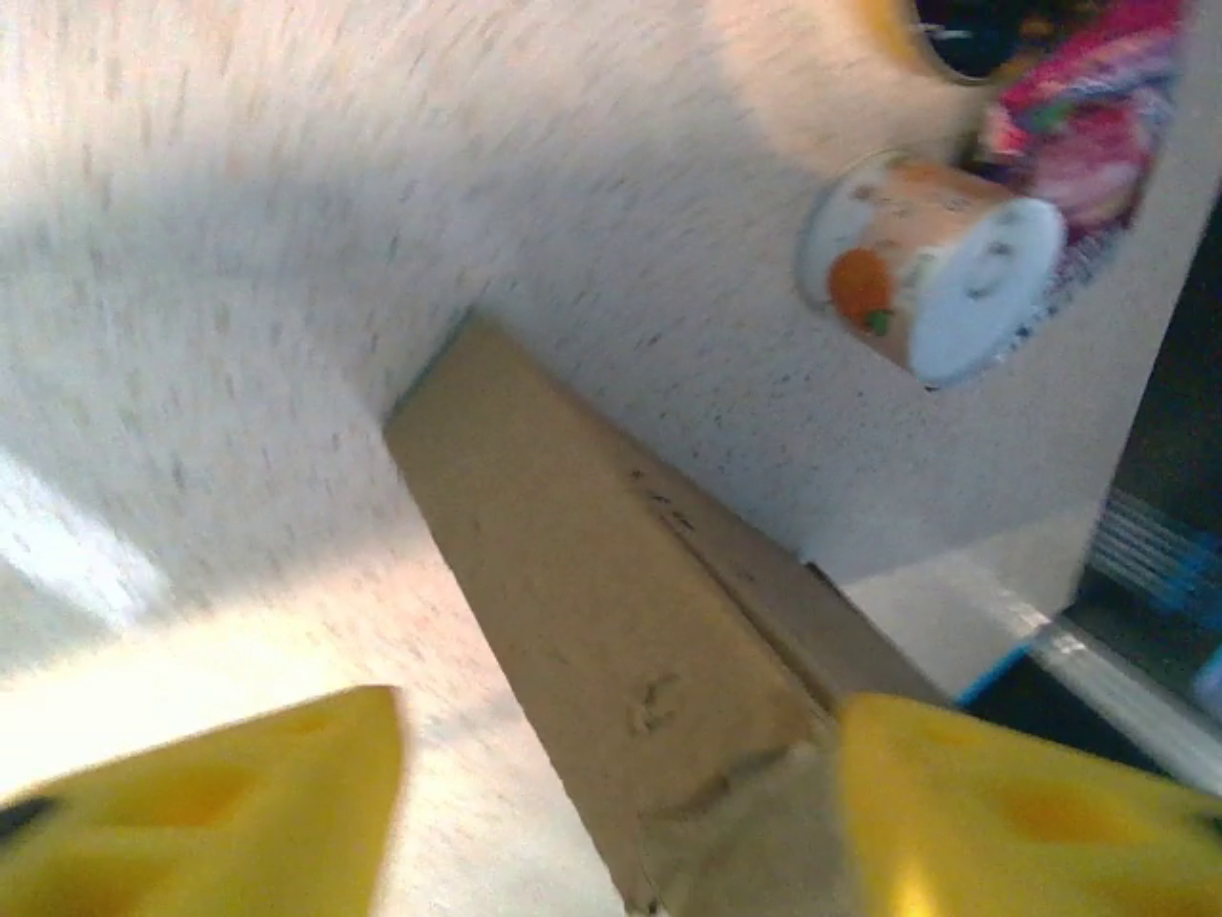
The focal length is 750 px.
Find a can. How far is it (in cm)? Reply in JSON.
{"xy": [930, 258], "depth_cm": 25.2}
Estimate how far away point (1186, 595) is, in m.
0.70
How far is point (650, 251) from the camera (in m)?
0.26
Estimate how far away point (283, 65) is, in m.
0.17
